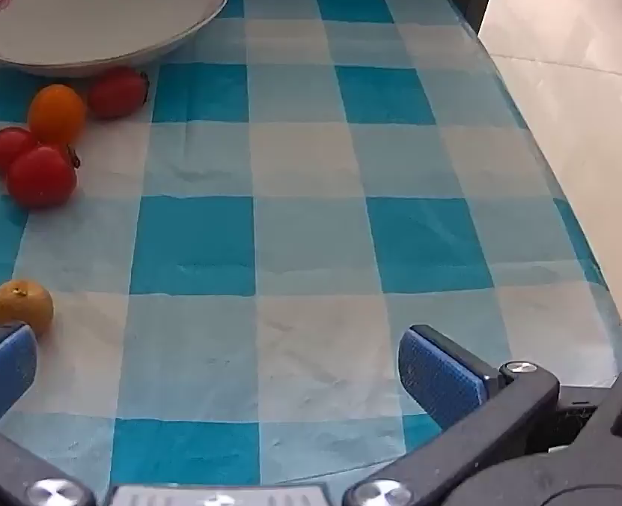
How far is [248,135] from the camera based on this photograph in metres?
0.304

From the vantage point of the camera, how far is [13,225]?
246mm

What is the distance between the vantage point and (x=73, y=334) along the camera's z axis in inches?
8.59

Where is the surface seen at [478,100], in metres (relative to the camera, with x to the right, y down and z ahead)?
(0.114, -0.097, 0.350)

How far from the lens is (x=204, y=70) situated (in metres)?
0.335

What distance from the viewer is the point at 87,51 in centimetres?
32.5

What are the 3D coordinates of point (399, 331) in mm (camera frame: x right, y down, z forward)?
(39, 34, 242)

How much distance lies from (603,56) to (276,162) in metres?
1.103

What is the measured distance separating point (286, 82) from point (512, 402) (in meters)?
0.293

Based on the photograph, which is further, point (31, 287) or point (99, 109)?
point (99, 109)

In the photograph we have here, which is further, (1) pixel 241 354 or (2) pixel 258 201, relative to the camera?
(2) pixel 258 201

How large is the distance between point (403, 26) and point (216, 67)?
0.496ft

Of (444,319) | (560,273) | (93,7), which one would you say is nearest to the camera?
(444,319)

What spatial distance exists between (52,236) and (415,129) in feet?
0.695

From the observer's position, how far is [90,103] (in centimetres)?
28.9

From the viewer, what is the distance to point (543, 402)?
77mm

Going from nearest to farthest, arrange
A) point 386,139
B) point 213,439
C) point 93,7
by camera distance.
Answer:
point 213,439 < point 386,139 < point 93,7

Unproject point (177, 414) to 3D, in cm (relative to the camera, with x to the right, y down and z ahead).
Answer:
(-5.0, 6.3, 20.6)

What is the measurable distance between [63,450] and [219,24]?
0.302m

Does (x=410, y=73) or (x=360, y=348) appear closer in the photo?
(x=360, y=348)

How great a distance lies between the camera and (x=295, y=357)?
229 millimetres

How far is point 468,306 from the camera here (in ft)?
0.833

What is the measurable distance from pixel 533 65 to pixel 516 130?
791 mm
